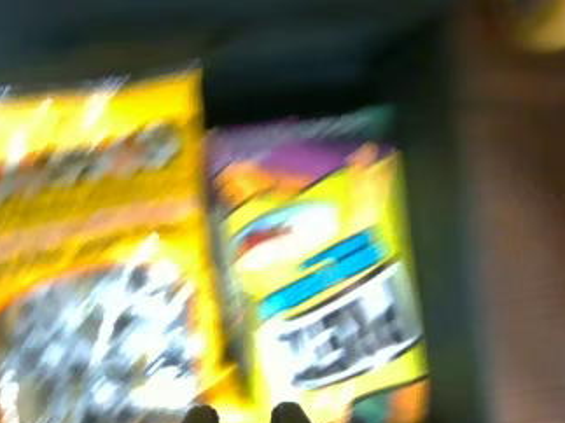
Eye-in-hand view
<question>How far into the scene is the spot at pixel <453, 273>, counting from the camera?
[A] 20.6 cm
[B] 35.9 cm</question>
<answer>A</answer>
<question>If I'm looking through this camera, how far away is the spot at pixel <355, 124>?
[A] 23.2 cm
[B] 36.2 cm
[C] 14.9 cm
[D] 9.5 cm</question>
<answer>A</answer>
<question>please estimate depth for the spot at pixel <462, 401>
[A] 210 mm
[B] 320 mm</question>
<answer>A</answer>
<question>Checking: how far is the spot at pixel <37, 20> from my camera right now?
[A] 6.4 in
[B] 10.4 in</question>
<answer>A</answer>
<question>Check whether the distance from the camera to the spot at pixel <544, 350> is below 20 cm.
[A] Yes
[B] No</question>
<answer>B</answer>
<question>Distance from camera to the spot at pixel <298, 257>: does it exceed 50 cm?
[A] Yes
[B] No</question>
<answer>B</answer>
